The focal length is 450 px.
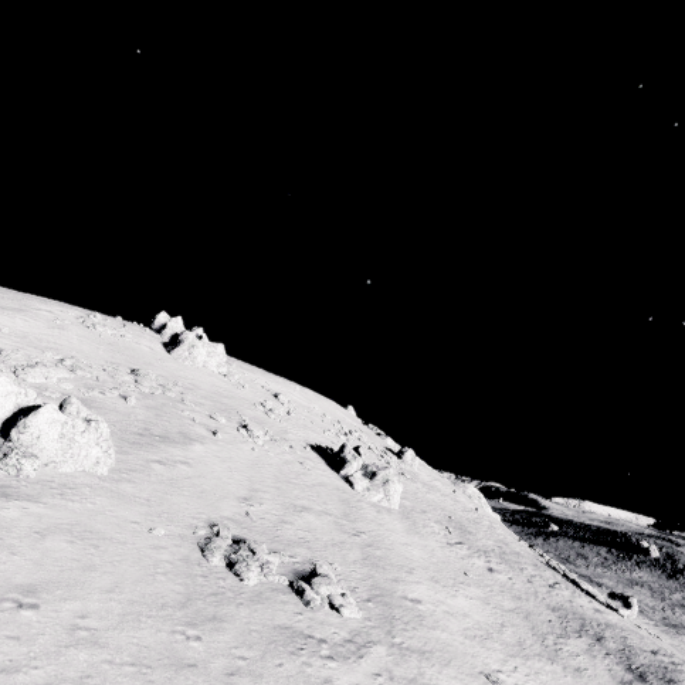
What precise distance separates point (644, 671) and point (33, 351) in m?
40.2

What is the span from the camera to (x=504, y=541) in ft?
146

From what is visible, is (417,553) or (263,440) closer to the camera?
(417,553)

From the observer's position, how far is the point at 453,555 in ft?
105

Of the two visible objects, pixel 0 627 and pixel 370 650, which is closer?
pixel 0 627

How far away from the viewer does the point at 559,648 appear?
2404cm

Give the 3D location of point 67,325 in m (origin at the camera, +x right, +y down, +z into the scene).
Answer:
(-23.33, -1.30, 37.79)

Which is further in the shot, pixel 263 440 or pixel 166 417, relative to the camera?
pixel 263 440

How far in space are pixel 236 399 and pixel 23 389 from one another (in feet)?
77.6

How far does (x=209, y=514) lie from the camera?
2058 centimetres

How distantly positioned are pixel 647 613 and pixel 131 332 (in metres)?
83.1

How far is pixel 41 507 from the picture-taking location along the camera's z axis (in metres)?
15.3

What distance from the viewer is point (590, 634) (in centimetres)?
2718

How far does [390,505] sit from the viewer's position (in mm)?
35638

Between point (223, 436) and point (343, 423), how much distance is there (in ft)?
108

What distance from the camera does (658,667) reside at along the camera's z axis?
25453mm

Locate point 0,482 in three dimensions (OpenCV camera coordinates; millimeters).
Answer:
(-11977, 4967, 15606)

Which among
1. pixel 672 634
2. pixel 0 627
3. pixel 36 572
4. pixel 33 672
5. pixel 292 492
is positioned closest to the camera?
pixel 33 672

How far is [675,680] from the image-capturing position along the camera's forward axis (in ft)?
79.8

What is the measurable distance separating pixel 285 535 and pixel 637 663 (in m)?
20.5

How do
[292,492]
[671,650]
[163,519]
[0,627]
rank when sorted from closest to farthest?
[0,627], [163,519], [292,492], [671,650]

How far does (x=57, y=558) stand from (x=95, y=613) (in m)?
2.47

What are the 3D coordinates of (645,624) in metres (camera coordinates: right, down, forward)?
(32.81, 30.78, 50.29)
